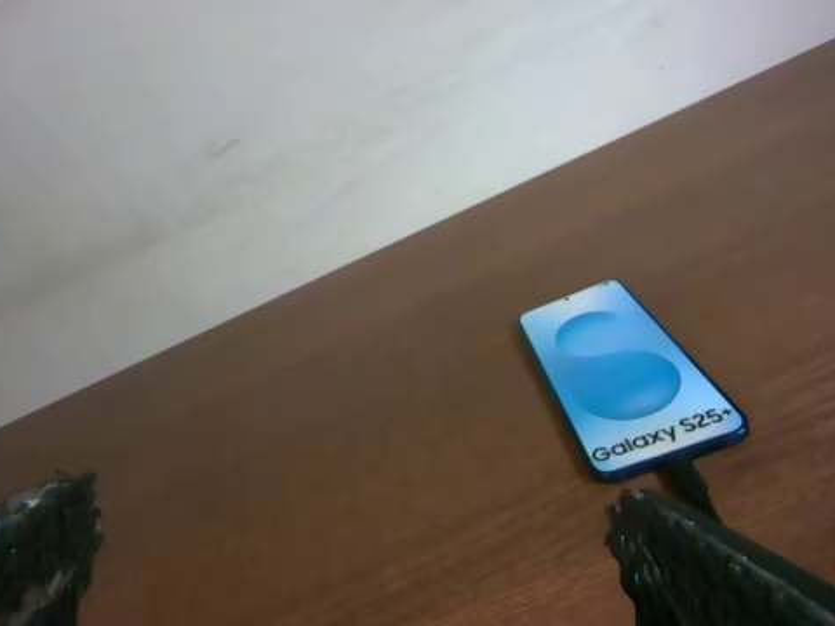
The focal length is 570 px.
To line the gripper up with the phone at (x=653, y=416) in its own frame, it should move 15 cm right and 10 cm down.
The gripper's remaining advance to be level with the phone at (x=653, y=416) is 17 cm.
